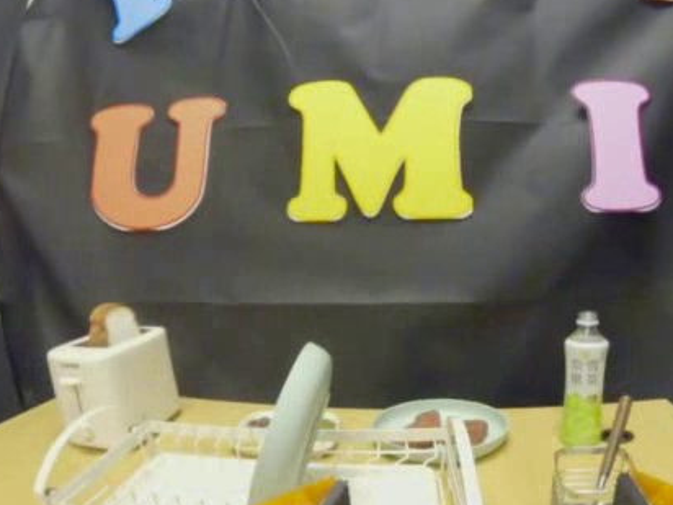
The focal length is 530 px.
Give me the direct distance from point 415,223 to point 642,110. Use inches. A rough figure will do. 20 in
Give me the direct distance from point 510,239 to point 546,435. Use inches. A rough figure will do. 16 in
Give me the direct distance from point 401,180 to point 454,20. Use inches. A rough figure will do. 16 in
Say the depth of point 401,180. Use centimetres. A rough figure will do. 96 cm
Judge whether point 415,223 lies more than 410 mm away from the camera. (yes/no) yes
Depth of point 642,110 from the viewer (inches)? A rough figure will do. 34 in
